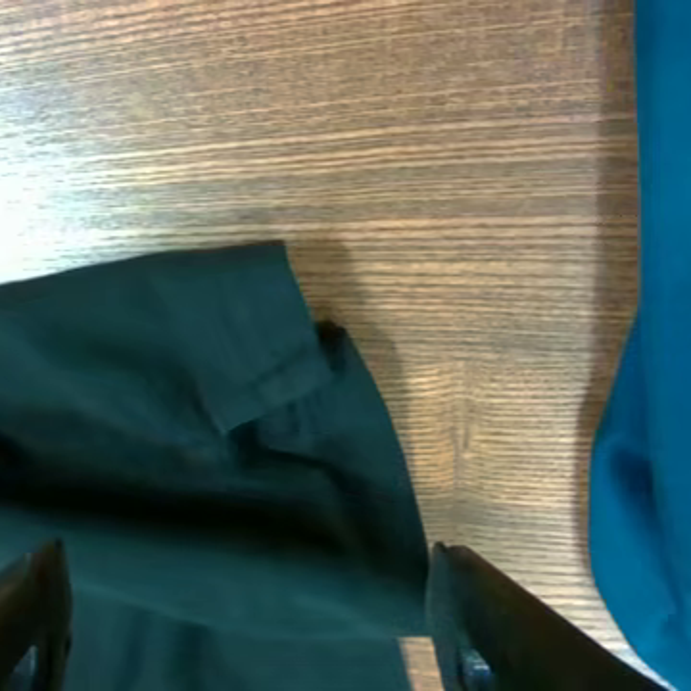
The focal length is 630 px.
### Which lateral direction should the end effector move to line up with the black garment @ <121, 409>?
Left.

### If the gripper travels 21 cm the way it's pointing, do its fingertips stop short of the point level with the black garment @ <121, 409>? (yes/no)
No.

